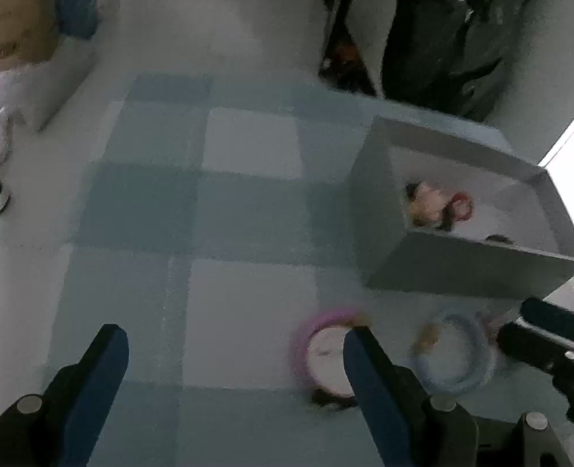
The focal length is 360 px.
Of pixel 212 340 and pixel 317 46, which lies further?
pixel 317 46

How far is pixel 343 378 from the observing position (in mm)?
170

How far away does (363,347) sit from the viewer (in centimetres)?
10.0

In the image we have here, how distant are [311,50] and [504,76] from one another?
925mm

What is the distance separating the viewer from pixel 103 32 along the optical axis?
3.573ft

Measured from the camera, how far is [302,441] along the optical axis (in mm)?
158

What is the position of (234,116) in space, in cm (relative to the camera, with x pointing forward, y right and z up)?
(28.4, -4.2, 9.8)

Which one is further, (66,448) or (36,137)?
(36,137)

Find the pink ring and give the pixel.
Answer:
[327, 352]

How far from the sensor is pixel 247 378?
0.172 metres

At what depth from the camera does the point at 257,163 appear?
0.258 m

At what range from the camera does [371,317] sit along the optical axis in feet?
0.685

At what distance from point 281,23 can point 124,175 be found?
1446 millimetres

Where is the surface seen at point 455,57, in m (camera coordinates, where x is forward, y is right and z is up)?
(0.471, 0.276, 0.275)

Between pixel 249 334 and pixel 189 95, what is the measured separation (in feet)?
0.697

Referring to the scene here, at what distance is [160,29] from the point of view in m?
1.158

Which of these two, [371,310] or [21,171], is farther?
[21,171]

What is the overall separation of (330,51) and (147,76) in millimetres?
954
